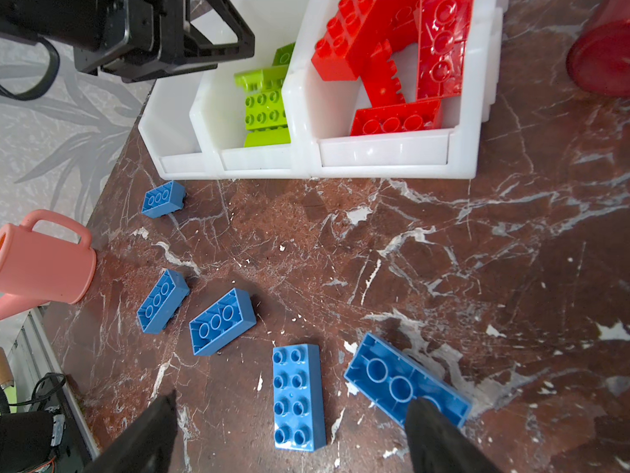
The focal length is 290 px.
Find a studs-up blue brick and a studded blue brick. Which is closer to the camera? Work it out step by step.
Studs-up blue brick: at (295, 361), depth ≈ 21.2 cm
Studded blue brick: at (165, 197), depth ≈ 38.4 cm
Comparison: 21.2 < 38.4
Closer to the camera: studs-up blue brick
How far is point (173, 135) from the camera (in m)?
0.388
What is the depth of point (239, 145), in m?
0.323
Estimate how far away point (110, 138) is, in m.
0.631
